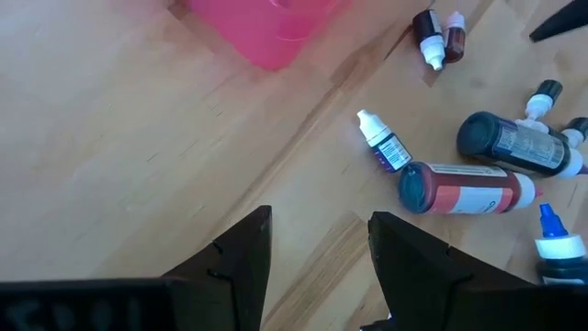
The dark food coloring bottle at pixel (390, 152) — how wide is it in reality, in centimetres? roughly 1.6 centimetres
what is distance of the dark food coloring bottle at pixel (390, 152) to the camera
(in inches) 7.7 inches or so.
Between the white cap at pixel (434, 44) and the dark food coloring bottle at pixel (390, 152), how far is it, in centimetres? 10.8 centimetres or so.
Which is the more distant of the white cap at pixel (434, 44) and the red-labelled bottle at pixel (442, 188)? The white cap is the more distant one.
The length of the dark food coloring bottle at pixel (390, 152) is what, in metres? I'd guess 0.048 metres.
